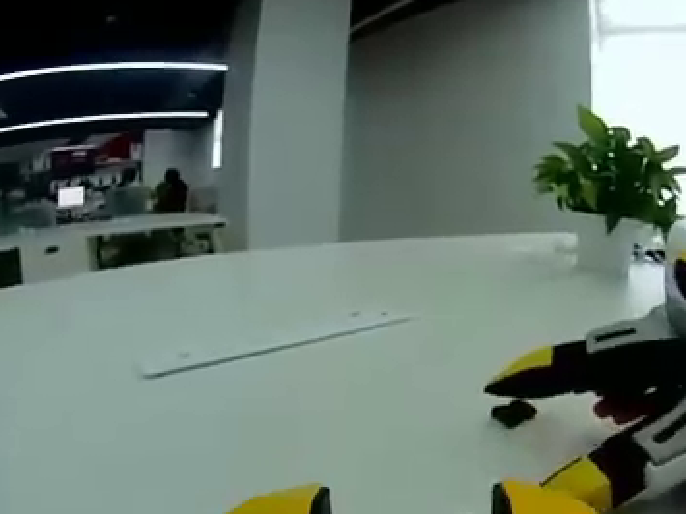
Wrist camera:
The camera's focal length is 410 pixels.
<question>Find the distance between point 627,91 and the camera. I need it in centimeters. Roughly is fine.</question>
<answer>approx. 186 cm</answer>
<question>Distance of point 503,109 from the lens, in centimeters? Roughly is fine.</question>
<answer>approx. 257 cm</answer>
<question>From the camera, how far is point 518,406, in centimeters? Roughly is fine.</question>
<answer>approx. 24 cm</answer>
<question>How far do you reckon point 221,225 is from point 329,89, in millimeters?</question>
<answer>approx. 1285 mm</answer>
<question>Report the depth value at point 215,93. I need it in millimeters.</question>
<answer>approx. 5045 mm</answer>
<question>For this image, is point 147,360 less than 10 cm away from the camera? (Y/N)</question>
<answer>N</answer>
